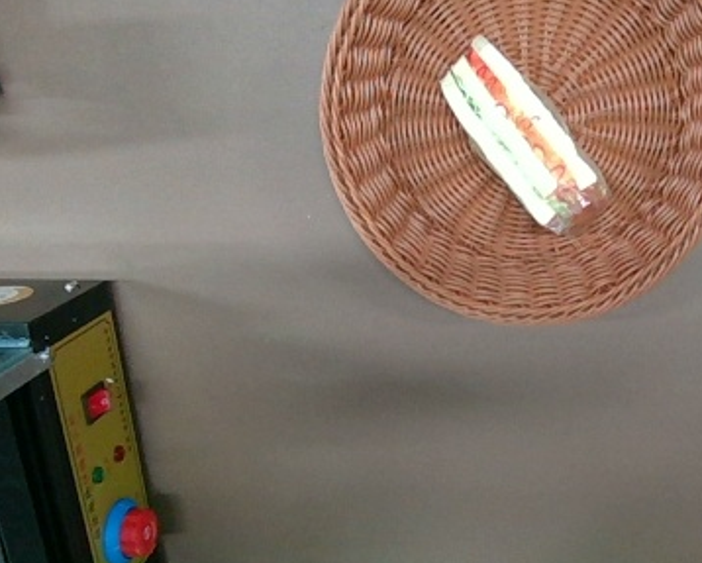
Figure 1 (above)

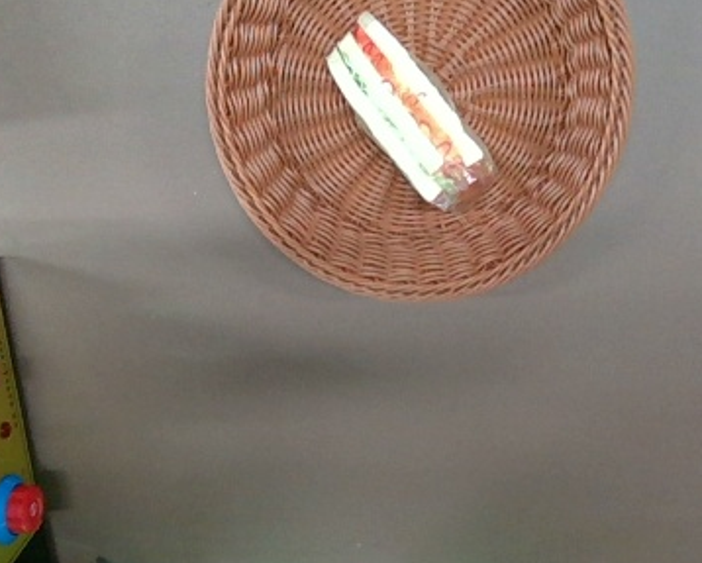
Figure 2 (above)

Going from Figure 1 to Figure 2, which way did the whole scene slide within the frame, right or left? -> Left.
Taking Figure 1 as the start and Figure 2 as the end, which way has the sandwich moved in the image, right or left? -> Left.
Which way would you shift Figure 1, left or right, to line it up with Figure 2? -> Left.
